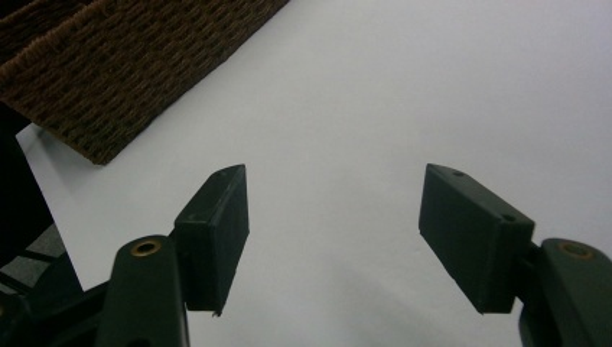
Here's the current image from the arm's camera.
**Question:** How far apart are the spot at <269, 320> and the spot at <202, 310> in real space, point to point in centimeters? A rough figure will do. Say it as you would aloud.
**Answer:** thirteen centimetres

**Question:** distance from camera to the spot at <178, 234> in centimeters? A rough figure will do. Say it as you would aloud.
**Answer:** seven centimetres

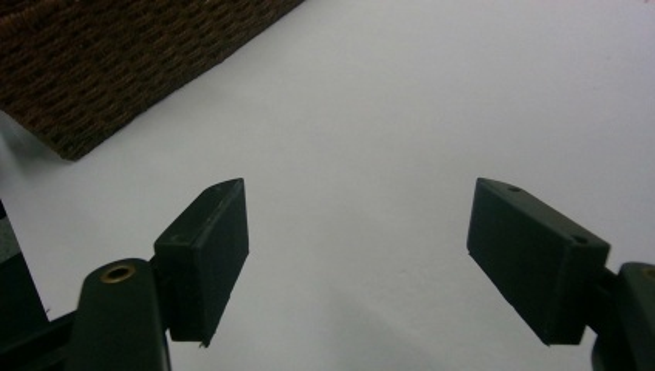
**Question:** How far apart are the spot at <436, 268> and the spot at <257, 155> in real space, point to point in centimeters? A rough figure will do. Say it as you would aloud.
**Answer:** seventeen centimetres

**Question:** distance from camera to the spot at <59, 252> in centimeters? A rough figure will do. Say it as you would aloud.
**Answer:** twenty-seven centimetres

